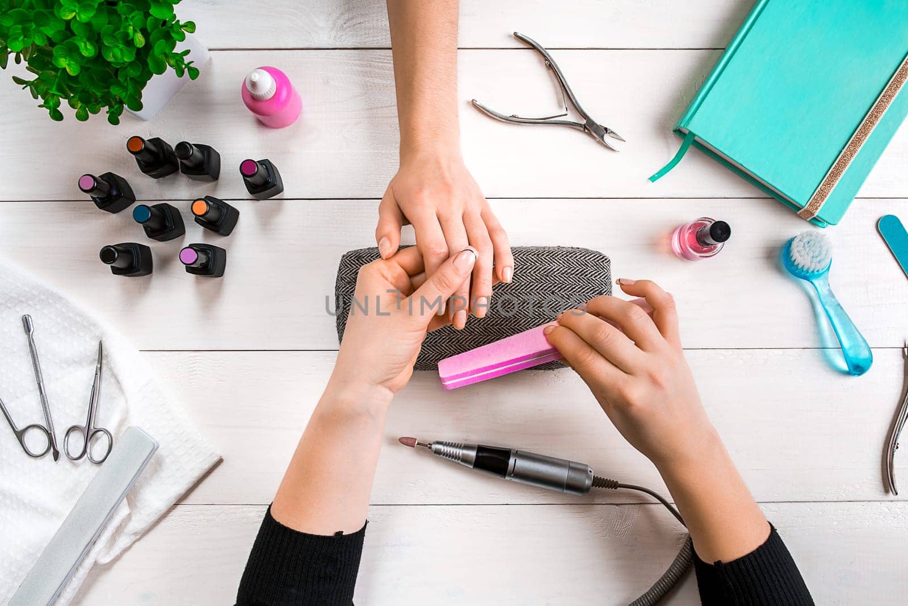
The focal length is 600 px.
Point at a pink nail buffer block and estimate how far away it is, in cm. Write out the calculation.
Position in the image: (497, 359)
Edges: (438, 375), (550, 345)
Size in the image = sqrt((550 - 438)^2 + (375 - 345)^2) = 116 px
Actual size: about 7.7 cm
Depth = focal length * actual size / size in the image = 600 * 7.7 / 116 = 39.8 cm
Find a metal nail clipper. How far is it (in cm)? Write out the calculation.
Position in the image: (566, 95)
Edges: (473, 99), (624, 139)
Size in the image = sqrt((624 - 473)^2 + (139 - 99)^2) = 156 px
Actual size: about 11.7 cm
Depth = focal length * actual size / size in the image = 600 * 11.7 / 156 = 45.0 cm
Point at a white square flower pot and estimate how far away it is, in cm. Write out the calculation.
Position in the image: (170, 80)
Edges: (138, 117), (201, 44)
Size in the image = sqrt((201 - 138)^2 + (117 - 44)^2) = 96 px
Actual size: about 7.2 cm
Depth = focal length * actual size / size in the image = 600 * 7.2 / 96 = 45.0 cm
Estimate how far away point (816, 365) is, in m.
0.444
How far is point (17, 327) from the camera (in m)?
0.437
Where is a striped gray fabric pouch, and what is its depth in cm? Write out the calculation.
Position in the image: (508, 304)
Edges: (337, 320), (609, 281)
Size in the image = sqrt((609 - 337)^2 + (320 - 281)^2) = 275 px
Actual size: about 18.6 cm
Depth = focal length * actual size / size in the image = 600 * 18.6 / 275 = 40.6 cm
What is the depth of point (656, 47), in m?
0.463
